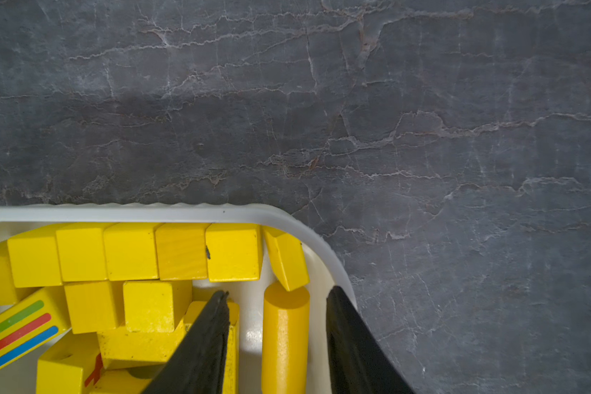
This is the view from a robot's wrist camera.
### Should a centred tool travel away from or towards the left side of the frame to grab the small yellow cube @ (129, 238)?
Towards.

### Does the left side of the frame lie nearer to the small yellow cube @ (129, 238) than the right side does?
Yes.

